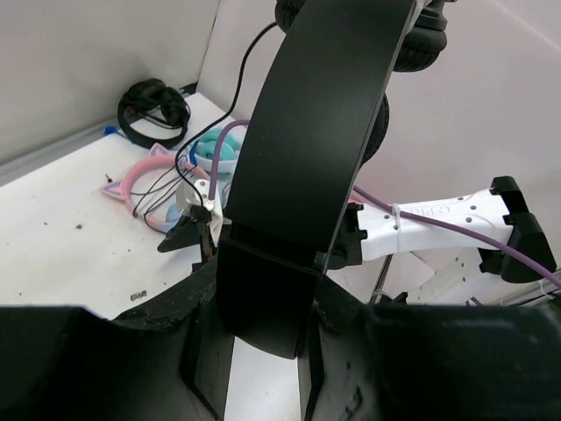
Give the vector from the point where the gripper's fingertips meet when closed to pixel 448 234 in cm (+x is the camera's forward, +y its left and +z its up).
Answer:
(27.7, -21.5, -0.9)

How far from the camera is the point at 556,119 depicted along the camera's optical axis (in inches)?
24.87

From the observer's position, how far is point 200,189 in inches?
15.59

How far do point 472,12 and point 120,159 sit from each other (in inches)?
29.10

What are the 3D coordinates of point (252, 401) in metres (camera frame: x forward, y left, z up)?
(0.082, 0.007, -0.045)

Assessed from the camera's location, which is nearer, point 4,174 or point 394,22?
point 394,22

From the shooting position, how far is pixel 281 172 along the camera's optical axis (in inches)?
2.73

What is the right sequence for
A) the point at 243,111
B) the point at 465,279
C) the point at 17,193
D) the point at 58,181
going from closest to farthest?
the point at 465,279 < the point at 17,193 < the point at 58,181 < the point at 243,111

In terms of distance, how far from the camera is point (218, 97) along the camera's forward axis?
3.286ft

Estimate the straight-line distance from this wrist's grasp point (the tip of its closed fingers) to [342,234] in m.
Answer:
0.301

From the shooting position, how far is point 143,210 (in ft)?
2.260

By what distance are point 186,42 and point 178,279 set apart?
1.909 feet

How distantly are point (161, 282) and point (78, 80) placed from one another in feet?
1.372

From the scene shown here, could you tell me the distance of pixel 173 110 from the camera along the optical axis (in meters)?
0.820

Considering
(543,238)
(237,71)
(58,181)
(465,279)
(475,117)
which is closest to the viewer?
(543,238)

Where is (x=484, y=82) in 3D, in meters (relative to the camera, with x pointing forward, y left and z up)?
(0.656, -0.392, 0.252)

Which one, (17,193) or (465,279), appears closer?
(465,279)

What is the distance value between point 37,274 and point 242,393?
0.611 m

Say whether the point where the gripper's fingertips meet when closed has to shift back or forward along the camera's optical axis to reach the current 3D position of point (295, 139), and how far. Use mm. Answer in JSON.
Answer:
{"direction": "back", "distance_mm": 81}

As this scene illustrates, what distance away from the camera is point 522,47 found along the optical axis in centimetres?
59.9

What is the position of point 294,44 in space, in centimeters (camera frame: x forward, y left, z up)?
(7.0, -0.3, 3.5)

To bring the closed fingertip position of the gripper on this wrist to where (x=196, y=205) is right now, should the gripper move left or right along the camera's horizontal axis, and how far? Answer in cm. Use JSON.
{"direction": "left", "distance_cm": 8.8}

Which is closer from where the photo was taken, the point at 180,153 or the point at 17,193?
the point at 17,193

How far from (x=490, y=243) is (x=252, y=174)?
0.427m

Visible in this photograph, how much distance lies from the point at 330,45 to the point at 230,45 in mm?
923

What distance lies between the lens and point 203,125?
35.85 inches

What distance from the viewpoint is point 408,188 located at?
0.858 metres
